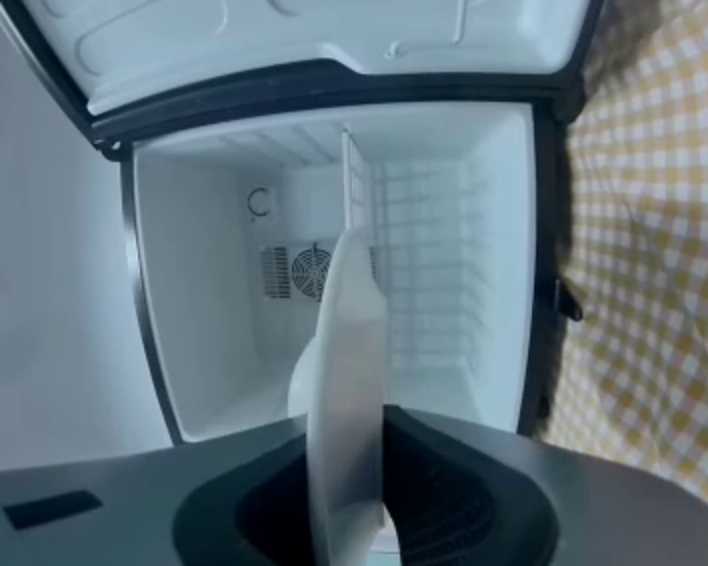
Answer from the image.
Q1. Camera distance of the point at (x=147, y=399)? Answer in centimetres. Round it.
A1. 129 cm

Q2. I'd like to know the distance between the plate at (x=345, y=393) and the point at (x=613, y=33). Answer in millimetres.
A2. 295 mm

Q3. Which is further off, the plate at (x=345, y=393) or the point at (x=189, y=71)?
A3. The point at (x=189, y=71)

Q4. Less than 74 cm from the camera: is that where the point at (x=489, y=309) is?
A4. Yes

